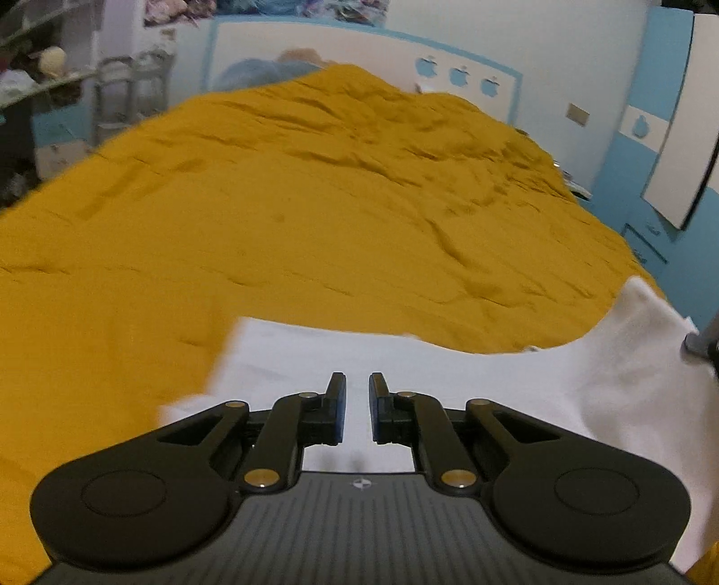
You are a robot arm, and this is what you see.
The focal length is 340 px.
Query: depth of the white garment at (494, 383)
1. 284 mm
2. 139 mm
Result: 1. 284 mm
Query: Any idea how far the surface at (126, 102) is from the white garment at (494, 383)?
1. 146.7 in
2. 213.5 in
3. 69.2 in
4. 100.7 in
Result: 3. 69.2 in
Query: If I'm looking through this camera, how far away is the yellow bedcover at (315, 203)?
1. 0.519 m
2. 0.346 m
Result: 1. 0.519 m
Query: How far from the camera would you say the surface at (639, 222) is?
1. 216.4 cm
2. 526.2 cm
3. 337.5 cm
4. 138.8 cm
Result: 4. 138.8 cm
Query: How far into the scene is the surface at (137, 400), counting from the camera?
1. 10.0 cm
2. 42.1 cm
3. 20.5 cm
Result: 3. 20.5 cm
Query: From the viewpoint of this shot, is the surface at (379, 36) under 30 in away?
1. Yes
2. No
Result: 2. No
